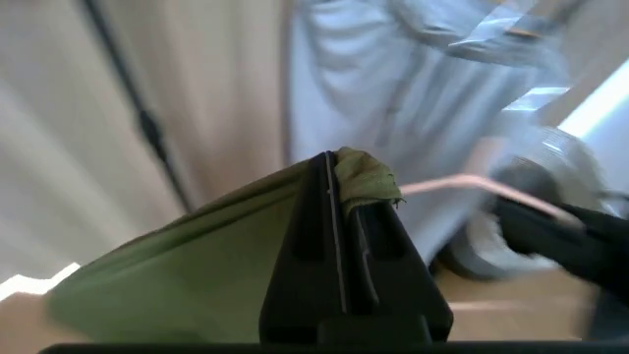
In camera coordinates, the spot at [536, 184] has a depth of 111.6 cm.
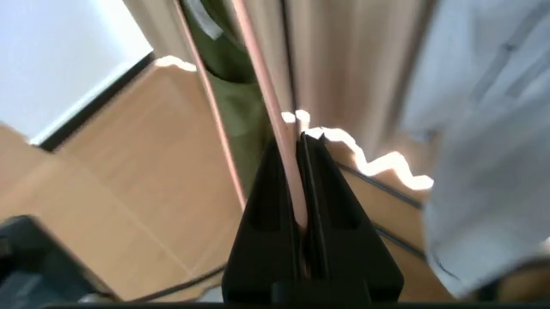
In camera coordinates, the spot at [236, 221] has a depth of 115.9 cm.
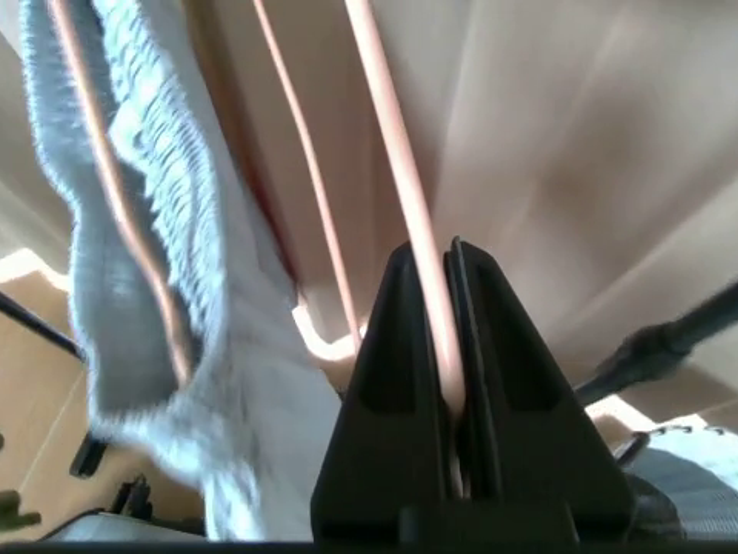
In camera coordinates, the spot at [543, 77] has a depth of 40.5 cm.
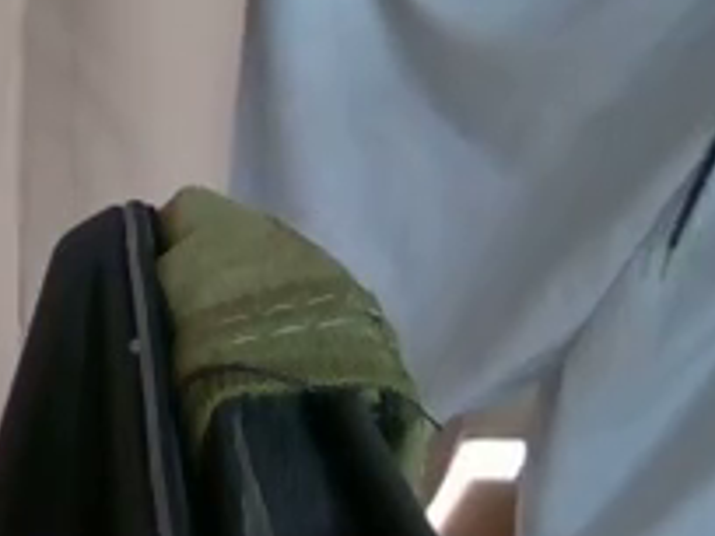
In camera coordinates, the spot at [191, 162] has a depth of 62.4 cm.
